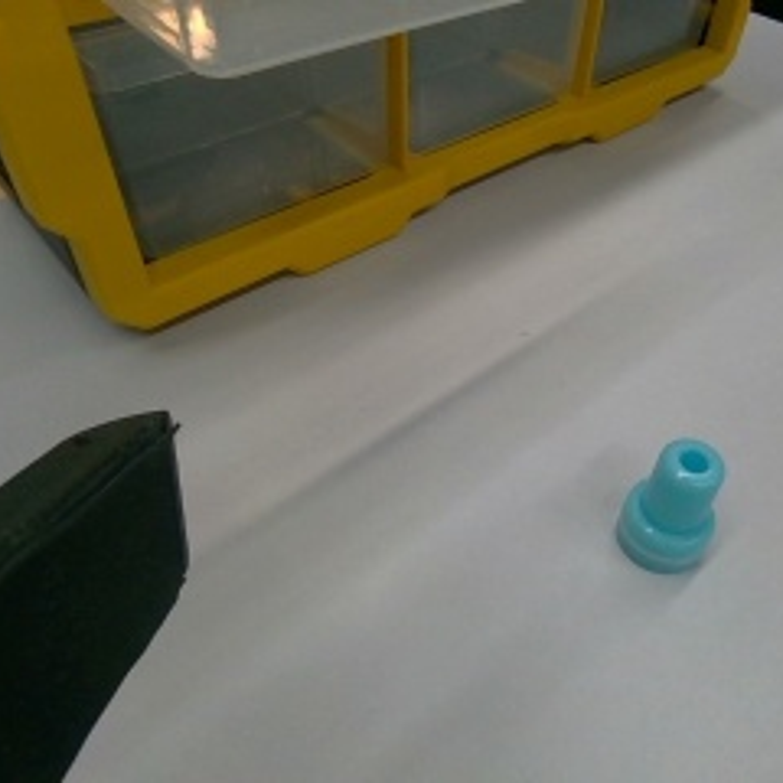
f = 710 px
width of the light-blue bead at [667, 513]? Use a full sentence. To fit around the light-blue bead at [667, 513], the fingers should spread 2.3 cm.
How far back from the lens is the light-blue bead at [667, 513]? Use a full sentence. Along the camera's viewing axis, the light-blue bead at [667, 513] is 19.2 cm out.
